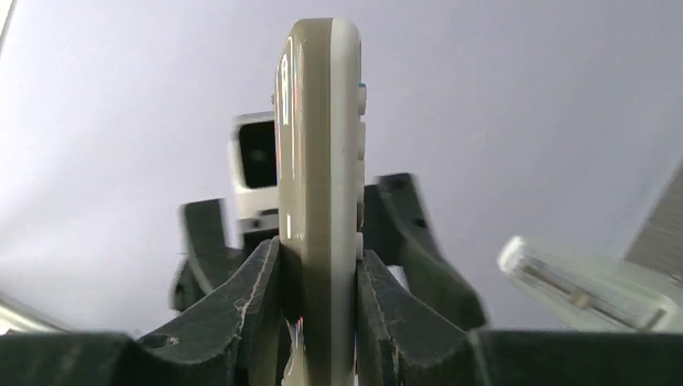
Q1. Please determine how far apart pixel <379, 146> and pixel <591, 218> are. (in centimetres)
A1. ~32.2 cm

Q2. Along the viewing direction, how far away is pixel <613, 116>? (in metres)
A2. ~0.665 m

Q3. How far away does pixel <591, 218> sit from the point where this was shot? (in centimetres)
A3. ~69.3 cm

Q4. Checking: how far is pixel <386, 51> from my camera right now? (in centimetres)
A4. ~66.9 cm

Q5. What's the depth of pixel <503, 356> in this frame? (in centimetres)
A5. ~3.5 cm

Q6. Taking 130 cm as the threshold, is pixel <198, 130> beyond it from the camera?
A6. no

